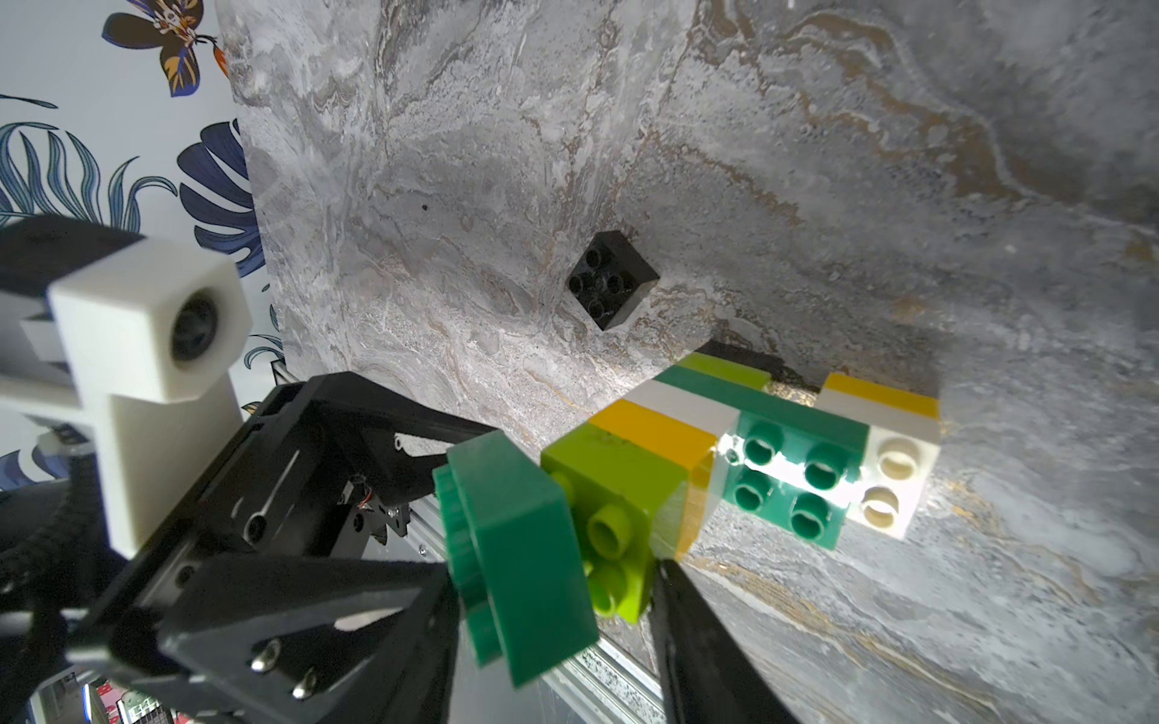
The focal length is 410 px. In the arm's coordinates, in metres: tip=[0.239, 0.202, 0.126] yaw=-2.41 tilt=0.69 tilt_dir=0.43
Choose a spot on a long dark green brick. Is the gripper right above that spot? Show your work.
Long dark green brick: pixel (520, 557)
Where the gripper would land: (564, 584)
Error right in the image ≈ 0.000 m
Error up in the image ≈ 0.016 m
Image right, in the arm's axes = (cos(yaw), sin(yaw)) = (cos(-2.41), sin(-2.41)) = (-0.744, -0.668)
Image up, in the arm's axes = (-sin(yaw), cos(yaw)) = (0.668, -0.744)
Move = error right * image right + error up * image up = 0.000 * (-0.744, -0.668) + 0.016 * (0.668, -0.744) = (0.011, -0.012) m
Goal = tip + move = (0.239, 0.202) + (0.011, -0.012) = (0.250, 0.190) m
Distance to move = sqrt(0.011^2 + (-0.012)^2) = 0.016 m
Lined up (within 0.02 m)? 0.016 < 0.02, so yes
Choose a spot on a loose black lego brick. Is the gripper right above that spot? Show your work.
Loose black lego brick: pixel (611, 287)
Where the gripper would land: (564, 584)
Error right in the image ≈ -0.052 m (as if seen from straight overhead; perspective puts the point's pixel right of the landing spot)
Error up in the image ≈ 0.052 m
Image right, in the arm's axes = (cos(yaw), sin(yaw)) = (cos(-2.41), sin(-2.41)) = (-0.744, -0.668)
Image up, in the arm's axes = (-sin(yaw), cos(yaw)) = (0.668, -0.744)
Move = error right * image right + error up * image up = -0.052 * (-0.744, -0.668) + 0.052 * (0.668, -0.744) = (0.073, -0.004) m
Goal = tip + move = (0.239, 0.202) + (0.073, -0.004) = (0.312, 0.198) m
Distance to move = sqrt(0.073^2 + (-0.004)^2) = 0.073 m
Lined up (within 0.02 m)? 0.073 >= 0.02, so no
